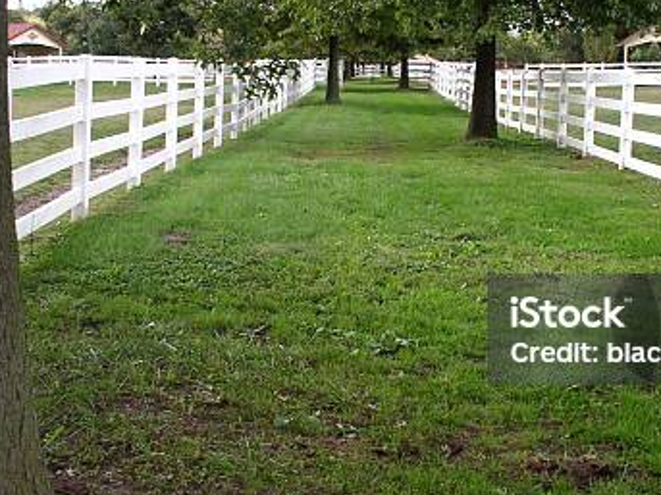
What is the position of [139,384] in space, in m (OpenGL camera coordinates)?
(-0.83, -0.60, -4.51)

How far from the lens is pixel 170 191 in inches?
416

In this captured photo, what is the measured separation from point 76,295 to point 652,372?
3.34 meters

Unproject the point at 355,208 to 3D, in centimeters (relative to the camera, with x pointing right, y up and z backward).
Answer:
(24, 37, -960)

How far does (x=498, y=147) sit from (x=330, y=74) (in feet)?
58.1

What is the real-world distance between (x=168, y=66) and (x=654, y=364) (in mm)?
8206

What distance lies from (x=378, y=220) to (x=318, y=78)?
3947cm

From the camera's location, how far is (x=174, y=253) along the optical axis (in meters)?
7.33

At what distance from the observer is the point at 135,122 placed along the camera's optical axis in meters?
10.7

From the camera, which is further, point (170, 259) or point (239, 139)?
point (239, 139)

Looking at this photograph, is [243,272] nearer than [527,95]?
Yes

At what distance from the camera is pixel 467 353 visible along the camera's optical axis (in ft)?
16.5

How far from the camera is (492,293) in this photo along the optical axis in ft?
20.3

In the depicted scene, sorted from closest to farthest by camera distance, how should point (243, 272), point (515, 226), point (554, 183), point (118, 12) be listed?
point (118, 12) → point (243, 272) → point (515, 226) → point (554, 183)

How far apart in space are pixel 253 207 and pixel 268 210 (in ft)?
0.89

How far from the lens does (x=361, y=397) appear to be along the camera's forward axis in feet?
14.3

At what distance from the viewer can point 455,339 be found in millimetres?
5203

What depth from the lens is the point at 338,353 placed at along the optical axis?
4982mm

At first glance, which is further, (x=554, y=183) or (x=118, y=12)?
(x=554, y=183)

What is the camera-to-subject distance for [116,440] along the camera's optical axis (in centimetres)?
387

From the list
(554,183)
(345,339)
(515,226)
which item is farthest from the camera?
(554,183)

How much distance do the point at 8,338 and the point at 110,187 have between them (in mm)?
7372

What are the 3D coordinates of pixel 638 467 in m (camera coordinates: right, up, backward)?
(1.13, -0.80, -3.67)
